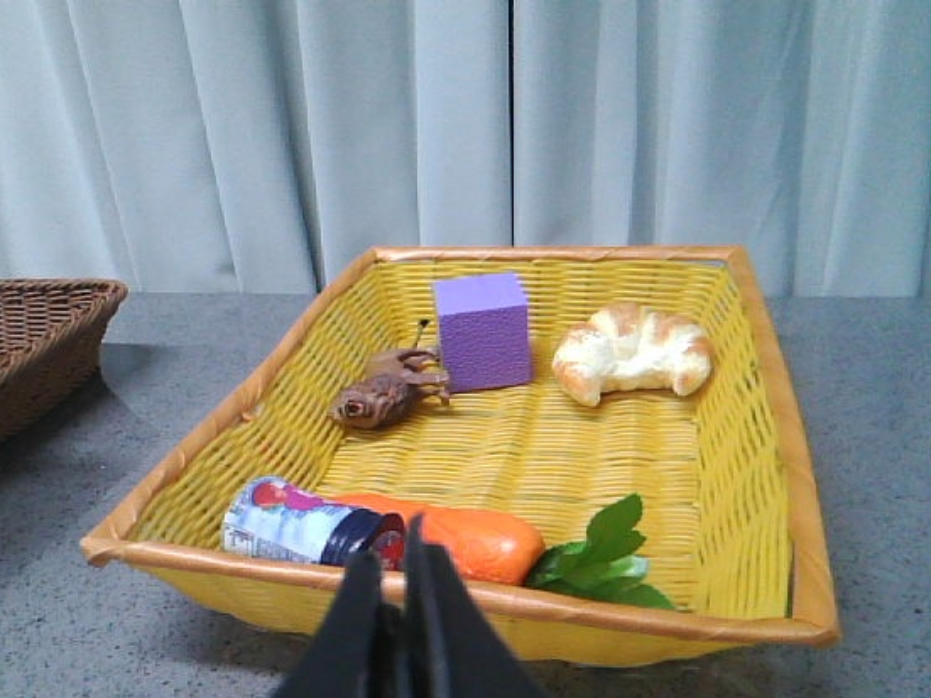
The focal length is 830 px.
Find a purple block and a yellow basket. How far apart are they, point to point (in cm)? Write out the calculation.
Purple block: pixel (482, 311), depth ≈ 54.0 cm
Yellow basket: pixel (715, 460), depth ≈ 44.4 cm
Gap across the image ≈ 14.2 cm
Depth gap = 54.0 - 44.4 = 9.6 cm
Distance = √(gap across the image² + depth gap²) = √(14.2² + 9.6²) = 17.1 cm
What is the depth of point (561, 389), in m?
0.563
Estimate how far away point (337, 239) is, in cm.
80.0
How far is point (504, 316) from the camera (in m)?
0.543
